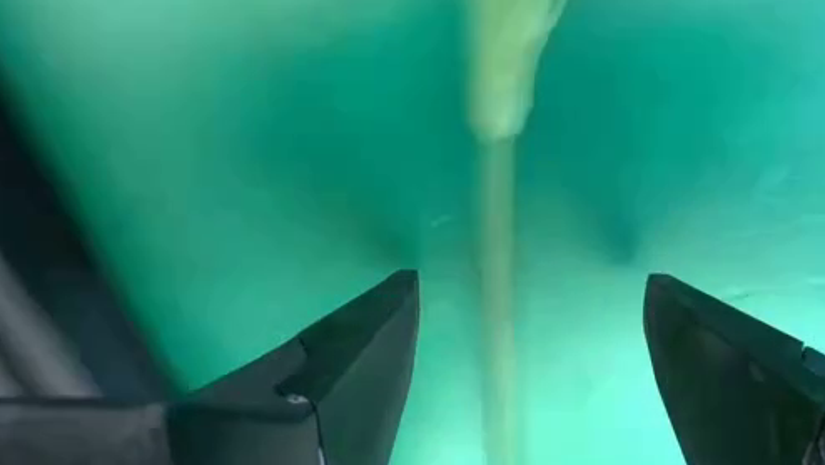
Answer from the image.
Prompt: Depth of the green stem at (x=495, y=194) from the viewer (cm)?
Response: 10.7 centimeters

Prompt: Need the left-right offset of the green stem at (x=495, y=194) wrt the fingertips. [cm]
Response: 0.8 centimeters to the left

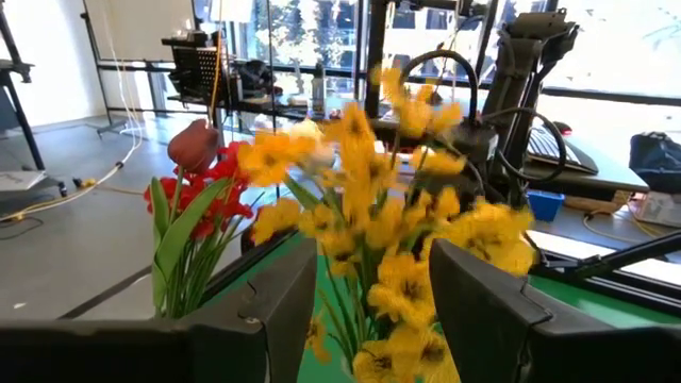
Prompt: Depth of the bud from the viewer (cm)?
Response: 28.3 centimeters

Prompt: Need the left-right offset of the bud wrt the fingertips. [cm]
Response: 13.6 centimeters to the left

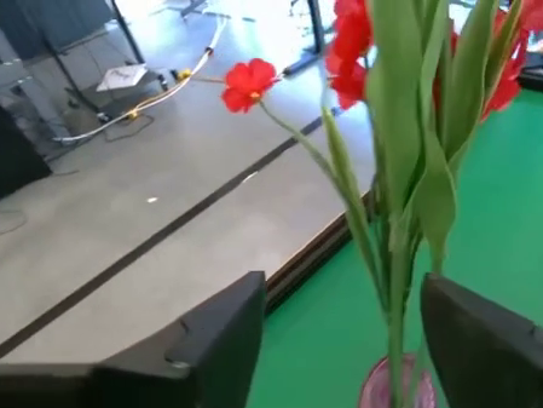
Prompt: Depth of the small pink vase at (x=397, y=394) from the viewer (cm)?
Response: 20.9 centimeters

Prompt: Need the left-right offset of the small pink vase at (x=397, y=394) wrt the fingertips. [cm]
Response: 3.7 centimeters to the right

